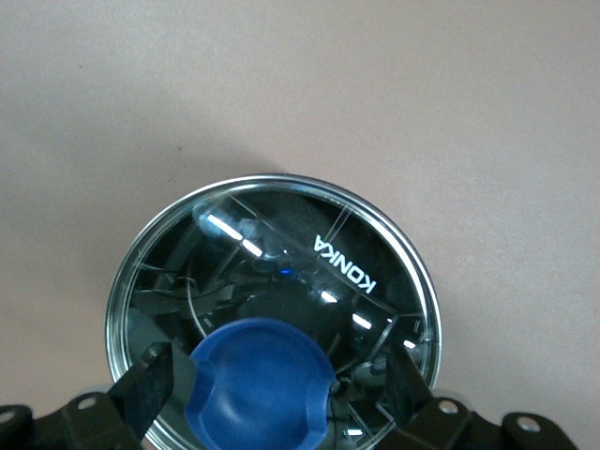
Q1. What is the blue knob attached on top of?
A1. The blue knob is on top of a round glass lid with a metal rim.

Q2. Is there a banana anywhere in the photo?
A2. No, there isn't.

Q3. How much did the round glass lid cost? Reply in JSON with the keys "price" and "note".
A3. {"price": null, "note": "The photo can't show what the lid cost."}

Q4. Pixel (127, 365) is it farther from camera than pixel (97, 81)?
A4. No

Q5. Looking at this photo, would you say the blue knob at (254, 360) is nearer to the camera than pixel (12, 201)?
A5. Yes

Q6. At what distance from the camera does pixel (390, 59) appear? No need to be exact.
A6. Approximately 248 millimeters

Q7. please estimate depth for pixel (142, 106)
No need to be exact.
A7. Approximately 256 millimeters

